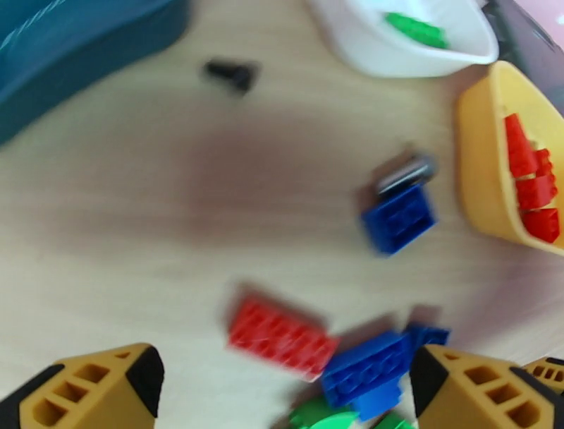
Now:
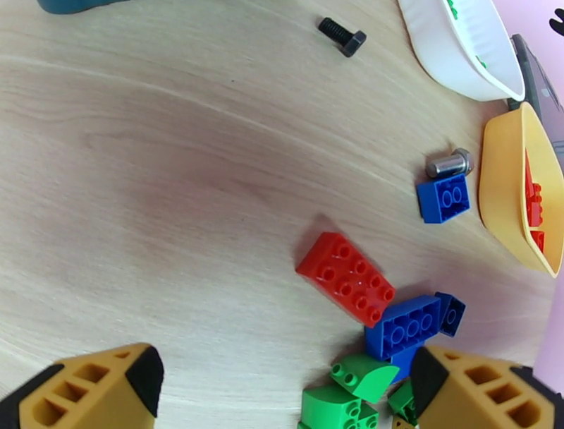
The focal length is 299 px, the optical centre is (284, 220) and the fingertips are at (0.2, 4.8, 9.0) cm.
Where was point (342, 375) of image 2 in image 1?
[297, 422]
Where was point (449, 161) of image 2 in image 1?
[402, 171]
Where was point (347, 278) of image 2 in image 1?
[270, 342]
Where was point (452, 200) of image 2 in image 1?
[406, 221]
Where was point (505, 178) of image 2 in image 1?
[482, 164]
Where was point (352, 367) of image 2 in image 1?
[307, 414]
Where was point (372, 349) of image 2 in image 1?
[325, 397]
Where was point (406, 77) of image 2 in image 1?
[331, 85]
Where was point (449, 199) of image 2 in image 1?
[402, 221]
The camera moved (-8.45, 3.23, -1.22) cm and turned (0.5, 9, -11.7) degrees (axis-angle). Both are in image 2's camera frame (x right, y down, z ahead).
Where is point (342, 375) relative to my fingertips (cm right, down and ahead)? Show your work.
In image 1: (297, 422)
Lens distortion: too large to triangulate
Estimated depth: about 17.8 cm
Right of the camera: about 4.0 cm
Down from the camera: about 10.4 cm
Offset = (right, down, depth) - fingertips = (4.0, 10.4, 17.8) - (0.2, 4.8, 9.0) = (3.8, 5.6, 8.8) cm
Between the fingers? no
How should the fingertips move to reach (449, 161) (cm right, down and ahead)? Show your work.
In image 1: (402, 171)
Lens distortion: too large to triangulate
Estimated depth: about 21.9 cm
Right of the camera: about 14.0 cm
Down from the camera: about -5.0 cm
Offset = (right, down, depth) - fingertips = (14.0, -5.0, 21.9) - (0.2, 4.8, 9.0) = (13.8, -9.8, 12.9) cm
Between the fingers? no
